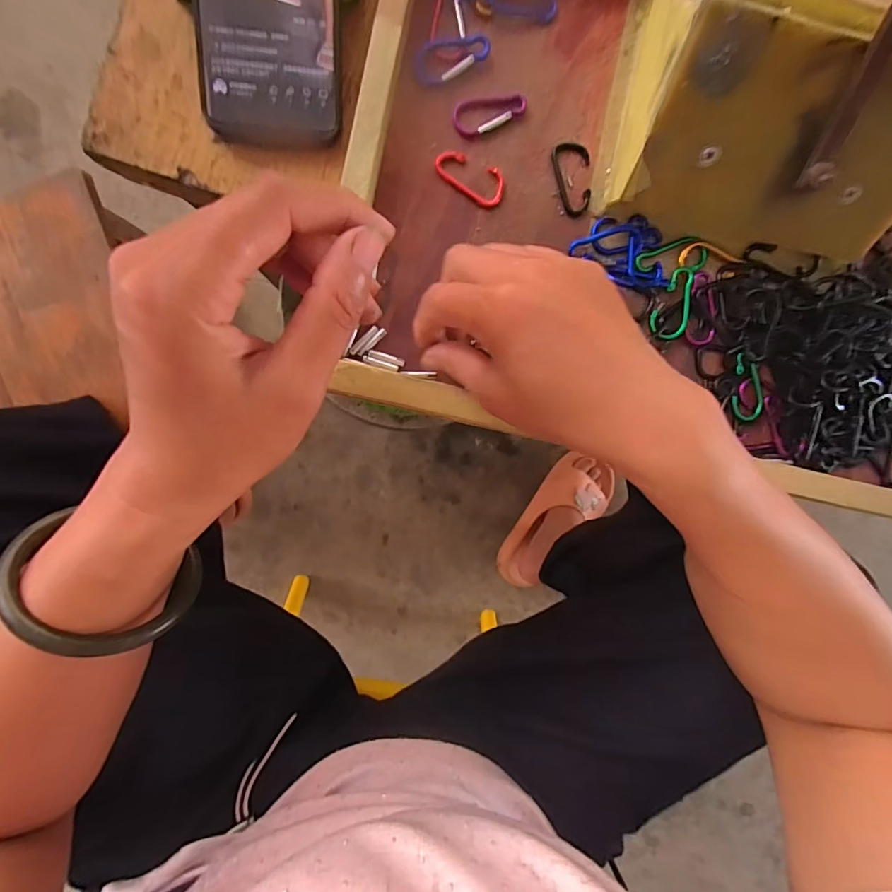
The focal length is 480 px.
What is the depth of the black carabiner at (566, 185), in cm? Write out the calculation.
Edge pixels: (567, 141), (579, 218)
True size ≈ 4.7 cm
Size in the image = √((579 − 567)² + (218 − 141)²) = 78 px
Distance = focal length × true size / size in the image = 480 × 4.7 / 78 = 28.9 cm
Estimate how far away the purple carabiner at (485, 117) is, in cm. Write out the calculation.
Edge pixels: (452, 123), (527, 105)
True size ≈ 4.6 cm
Size in the image = √((527 − 452)² + (123 − 105)²) = 77 px
Distance = focal length × true size / size in the image = 480 × 4.6 / 77 = 28.7 cm
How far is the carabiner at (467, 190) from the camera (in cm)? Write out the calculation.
Edge pixels: (434, 164), (504, 194)
True size ≈ 4.6 cm
Size in the image = √((504 − 434)² + (194 − 164)²) = 76 px
Distance = focal length × true size / size in the image = 480 × 4.6 / 76 = 29.1 cm
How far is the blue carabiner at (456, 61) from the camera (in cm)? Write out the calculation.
Edge pixels: (415, 65), (489, 54)
True size ≈ 4.5 cm
Size in the image = √((489 − 415)² + (65 − 54)²) = 75 px
Distance = focal length × true size / size in the image = 480 × 4.5 / 75 = 28.8 cm
